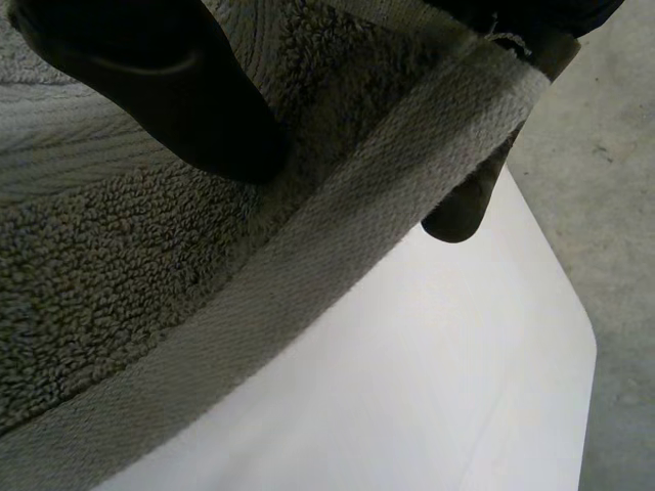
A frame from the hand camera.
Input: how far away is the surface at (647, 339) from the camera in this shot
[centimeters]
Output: 53.6 centimeters
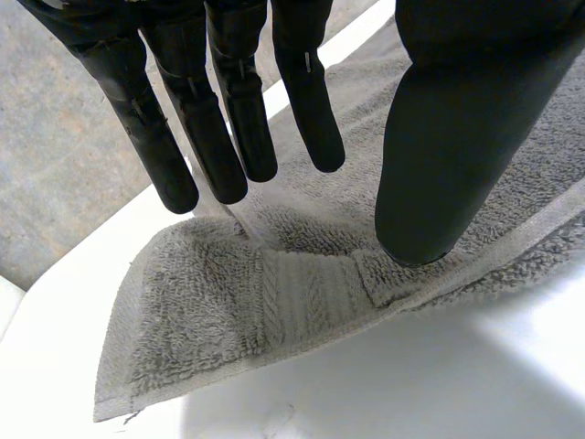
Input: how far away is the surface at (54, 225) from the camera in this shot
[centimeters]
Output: 59.7 centimeters
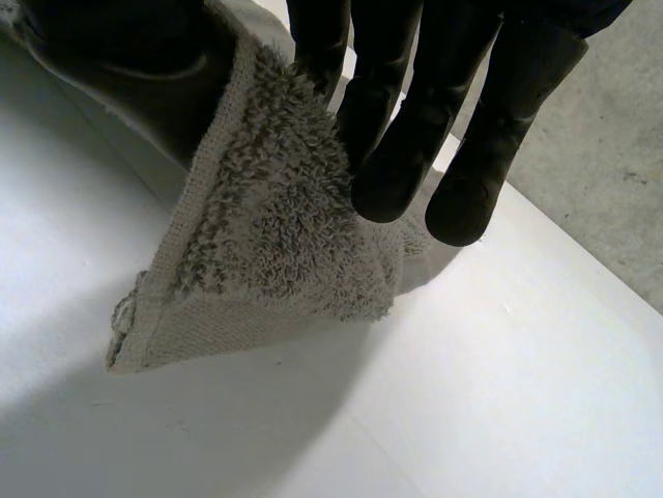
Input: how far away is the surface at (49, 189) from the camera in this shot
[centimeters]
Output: 15.0 centimeters
